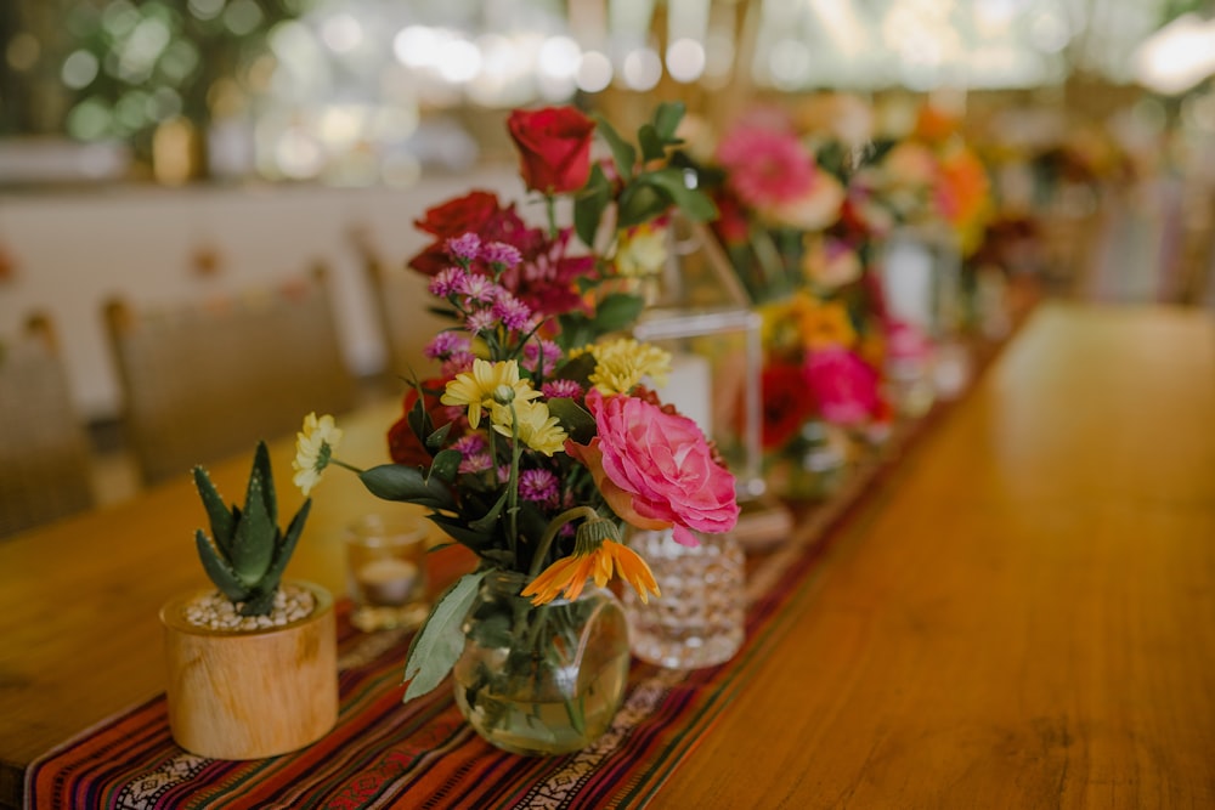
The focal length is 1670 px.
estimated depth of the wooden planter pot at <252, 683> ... 88.4cm.
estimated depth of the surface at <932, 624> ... 109.1cm.
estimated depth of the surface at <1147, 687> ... 100.3cm.
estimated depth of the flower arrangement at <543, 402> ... 84.7cm.
